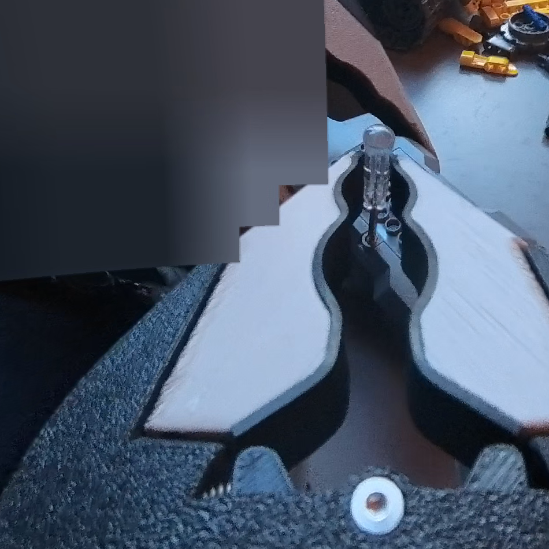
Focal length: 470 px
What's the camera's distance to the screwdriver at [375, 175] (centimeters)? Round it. roughly 13 cm
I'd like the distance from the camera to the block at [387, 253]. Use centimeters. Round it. roughly 17 cm
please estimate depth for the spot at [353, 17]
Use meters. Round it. roughly 0.20 m
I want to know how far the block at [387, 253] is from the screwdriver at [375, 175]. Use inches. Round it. roughly 2 in
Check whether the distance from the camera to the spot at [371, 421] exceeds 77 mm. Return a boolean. true
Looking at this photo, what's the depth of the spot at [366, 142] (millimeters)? roughly 123 mm
